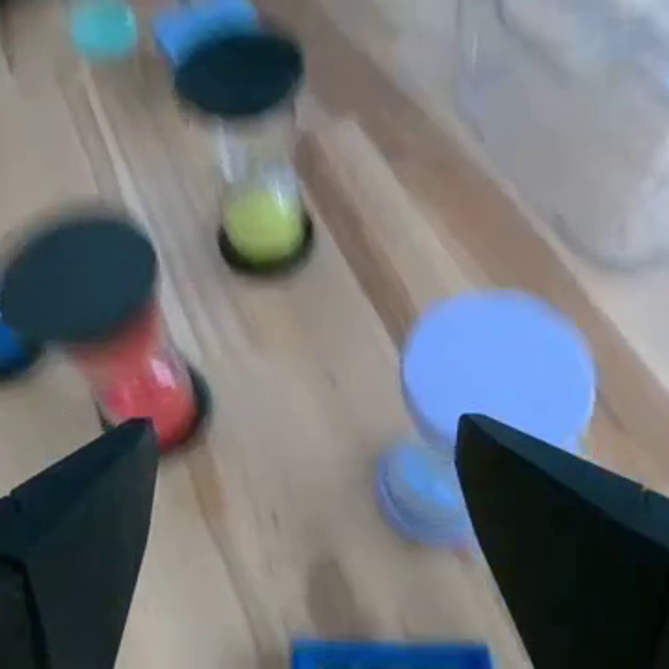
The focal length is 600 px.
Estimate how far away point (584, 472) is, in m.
0.08
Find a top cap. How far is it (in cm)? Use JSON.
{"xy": [82, 270], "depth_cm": 16.9}
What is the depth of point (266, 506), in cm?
22.9
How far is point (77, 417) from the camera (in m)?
0.26
